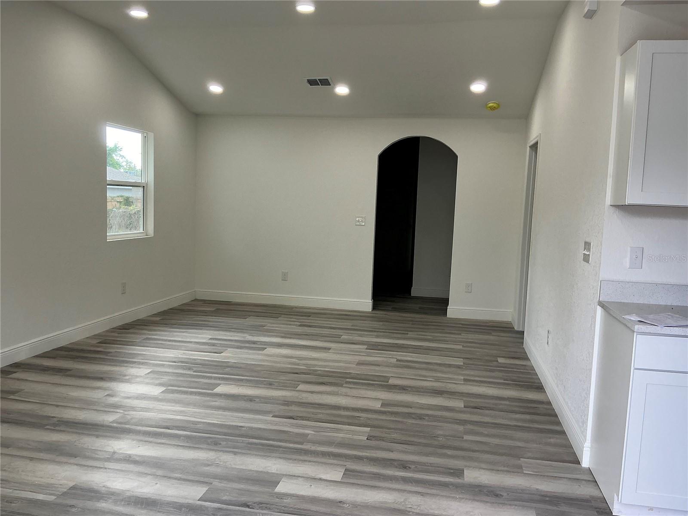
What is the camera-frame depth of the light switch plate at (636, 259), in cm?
288.9
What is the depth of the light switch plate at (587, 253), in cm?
318.5
